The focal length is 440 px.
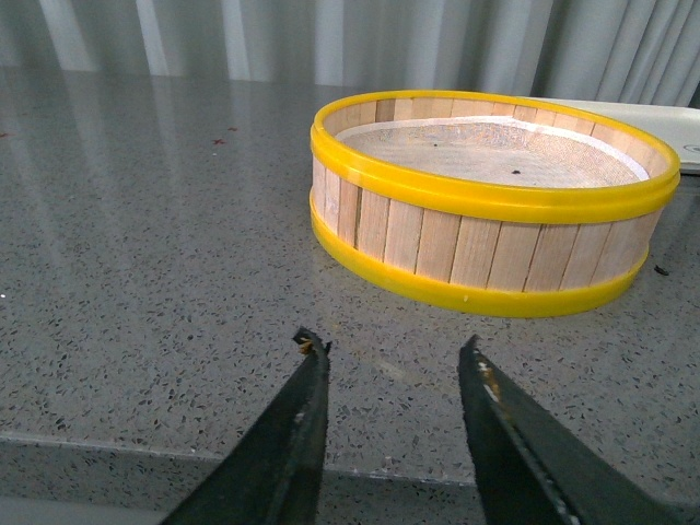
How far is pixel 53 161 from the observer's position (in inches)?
14.95

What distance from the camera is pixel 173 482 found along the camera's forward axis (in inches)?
6.05

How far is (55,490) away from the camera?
0.523 ft

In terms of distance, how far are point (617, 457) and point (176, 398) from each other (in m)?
0.163

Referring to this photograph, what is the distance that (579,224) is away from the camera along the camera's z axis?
193 mm

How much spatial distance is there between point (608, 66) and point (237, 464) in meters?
0.835

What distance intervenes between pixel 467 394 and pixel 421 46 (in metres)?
0.729

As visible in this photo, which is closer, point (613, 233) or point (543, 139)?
point (613, 233)

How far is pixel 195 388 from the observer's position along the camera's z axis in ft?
0.564

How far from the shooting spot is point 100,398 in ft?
0.547

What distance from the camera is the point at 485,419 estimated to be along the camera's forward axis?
0.082 metres

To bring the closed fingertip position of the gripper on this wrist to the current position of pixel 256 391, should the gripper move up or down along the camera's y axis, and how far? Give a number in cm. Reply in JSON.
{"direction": "down", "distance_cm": 2.7}

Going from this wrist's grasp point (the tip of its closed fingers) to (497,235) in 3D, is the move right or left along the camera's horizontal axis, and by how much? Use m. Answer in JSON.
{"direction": "right", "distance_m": 0.058}

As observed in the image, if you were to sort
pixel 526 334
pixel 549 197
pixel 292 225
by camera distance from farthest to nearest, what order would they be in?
pixel 292 225 > pixel 526 334 > pixel 549 197

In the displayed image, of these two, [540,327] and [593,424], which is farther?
[540,327]

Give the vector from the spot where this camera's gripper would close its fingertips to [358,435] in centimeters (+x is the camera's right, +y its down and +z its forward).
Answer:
(-0.6, 3.9, 5.6)

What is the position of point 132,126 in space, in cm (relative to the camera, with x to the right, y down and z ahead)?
(-23.9, -15.8, 47.9)

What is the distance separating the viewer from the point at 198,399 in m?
0.168

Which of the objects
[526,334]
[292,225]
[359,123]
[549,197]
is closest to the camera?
[549,197]

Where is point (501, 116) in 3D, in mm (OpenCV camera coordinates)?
(130, -130, 370)

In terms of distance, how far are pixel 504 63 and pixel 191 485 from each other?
75.2 centimetres

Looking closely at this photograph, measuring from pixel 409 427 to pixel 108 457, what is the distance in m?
0.107

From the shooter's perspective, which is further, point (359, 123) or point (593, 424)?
point (359, 123)

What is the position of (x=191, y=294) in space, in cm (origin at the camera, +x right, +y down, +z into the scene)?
(-8.1, 1.3, 22.4)

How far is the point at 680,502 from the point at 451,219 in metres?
0.129

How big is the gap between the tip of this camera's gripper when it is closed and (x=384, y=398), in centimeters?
7.7

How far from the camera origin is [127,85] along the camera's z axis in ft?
2.218
